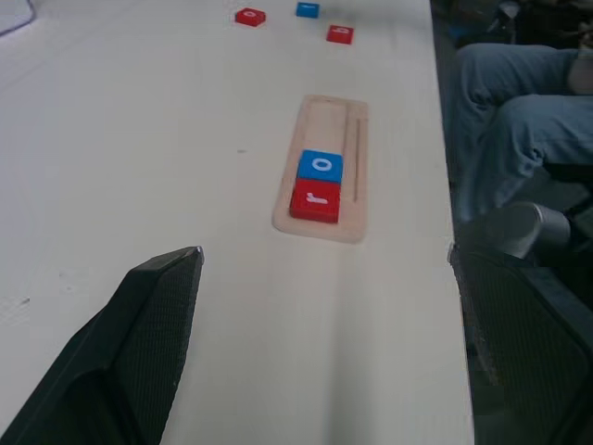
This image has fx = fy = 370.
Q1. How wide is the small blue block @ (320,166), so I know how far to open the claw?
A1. 2.9 cm.

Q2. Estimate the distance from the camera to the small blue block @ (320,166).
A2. 24.5 cm.

